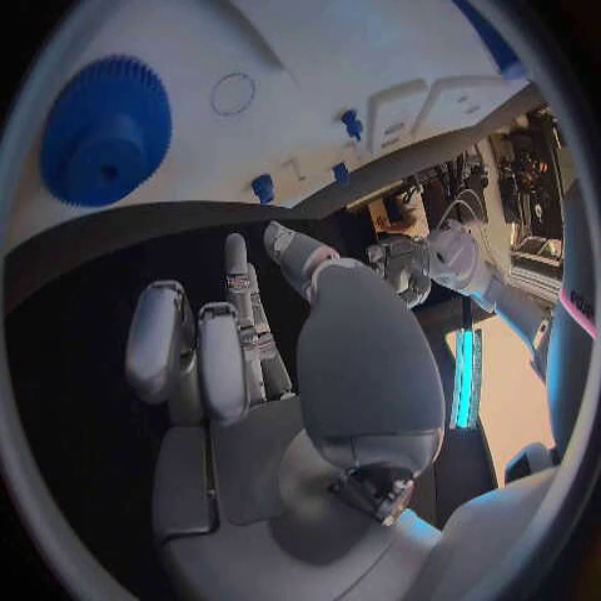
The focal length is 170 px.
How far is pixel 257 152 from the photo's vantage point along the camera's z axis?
0.12 m

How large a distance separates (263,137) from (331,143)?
0.09 meters

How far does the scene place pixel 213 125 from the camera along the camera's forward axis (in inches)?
2.81

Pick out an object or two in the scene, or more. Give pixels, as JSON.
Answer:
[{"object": "blue gear", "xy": [104, 132]}]

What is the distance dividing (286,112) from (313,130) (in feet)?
0.14

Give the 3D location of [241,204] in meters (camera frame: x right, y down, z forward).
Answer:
(-0.076, -0.106, 0.214)

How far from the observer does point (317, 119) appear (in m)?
0.11

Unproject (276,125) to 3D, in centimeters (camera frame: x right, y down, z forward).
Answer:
(-1.4, -10.0, 9.6)

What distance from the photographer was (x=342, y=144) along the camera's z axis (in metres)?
0.16

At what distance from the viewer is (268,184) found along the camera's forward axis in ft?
0.52

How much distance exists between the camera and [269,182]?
6.34 inches

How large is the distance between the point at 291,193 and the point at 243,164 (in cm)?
13.9

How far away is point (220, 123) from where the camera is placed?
0.07 metres

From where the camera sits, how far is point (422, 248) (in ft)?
0.85
